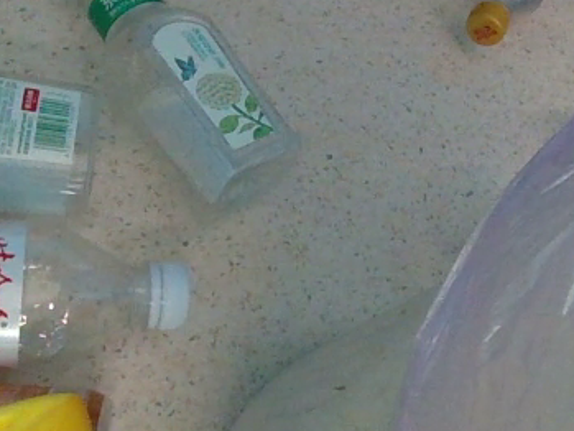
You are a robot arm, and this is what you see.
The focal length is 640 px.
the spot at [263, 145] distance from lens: 0.323 m
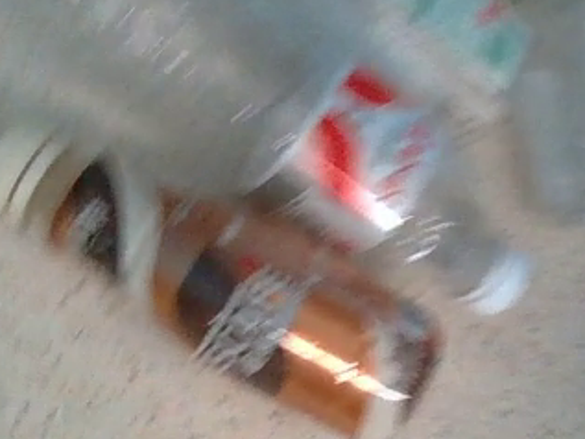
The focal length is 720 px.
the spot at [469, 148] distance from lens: 0.354 m
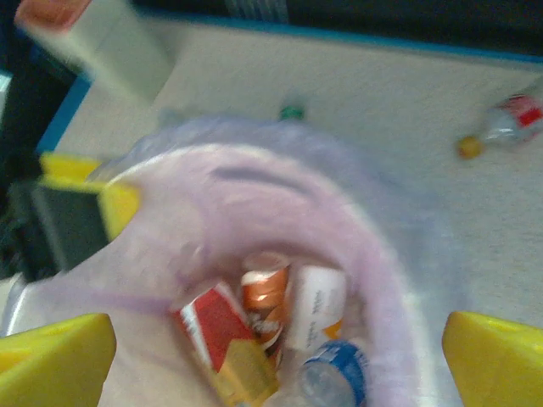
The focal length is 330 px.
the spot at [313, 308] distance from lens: 0.390 m
